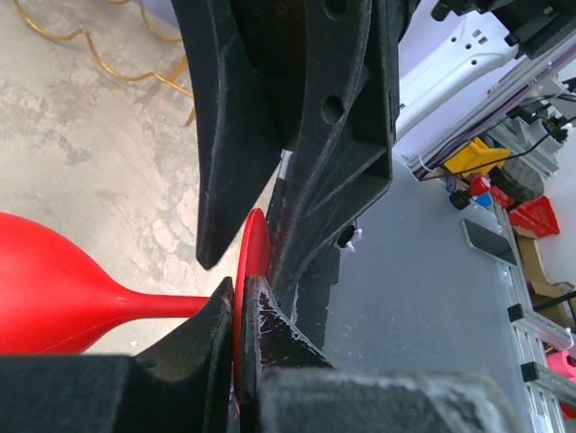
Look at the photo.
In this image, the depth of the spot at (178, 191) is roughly 20.4 in.
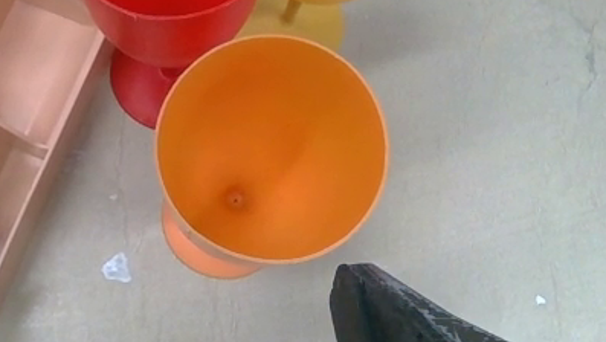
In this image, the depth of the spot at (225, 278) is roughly 15.0 in.
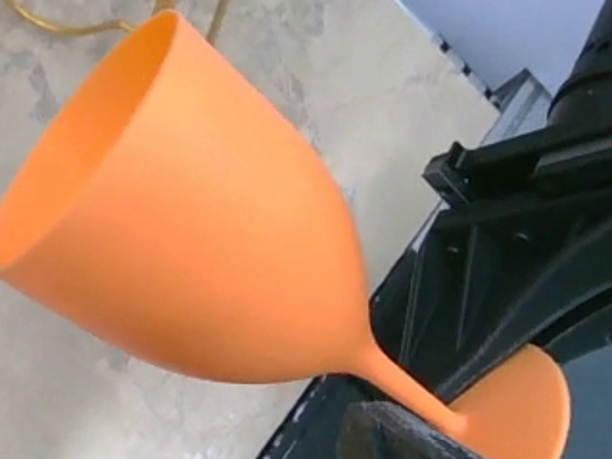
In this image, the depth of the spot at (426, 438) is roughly 5.0 in.
